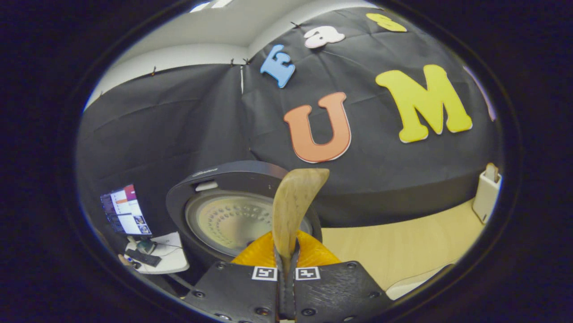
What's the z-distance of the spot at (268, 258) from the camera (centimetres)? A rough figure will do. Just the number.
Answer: 9
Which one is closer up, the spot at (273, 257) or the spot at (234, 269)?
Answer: spot at (234, 269)
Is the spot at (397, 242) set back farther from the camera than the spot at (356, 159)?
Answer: Nope
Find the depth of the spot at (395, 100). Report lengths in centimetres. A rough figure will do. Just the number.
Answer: 36
